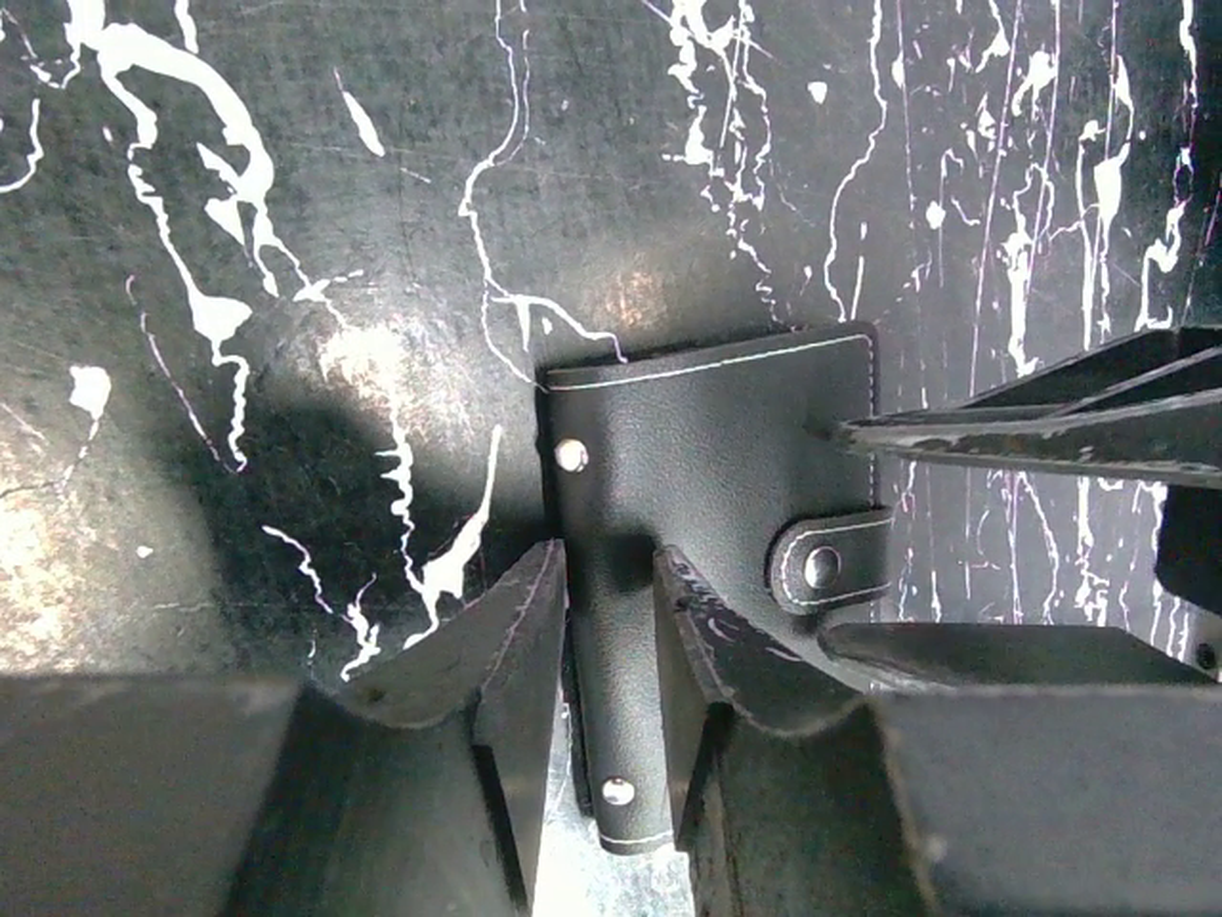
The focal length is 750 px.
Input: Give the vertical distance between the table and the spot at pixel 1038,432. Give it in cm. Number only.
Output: 5.6
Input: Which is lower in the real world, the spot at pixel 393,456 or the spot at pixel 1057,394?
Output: spot at pixel 393,456
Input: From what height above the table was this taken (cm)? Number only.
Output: 13.4
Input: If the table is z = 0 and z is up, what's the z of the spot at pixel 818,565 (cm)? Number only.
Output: 1.6
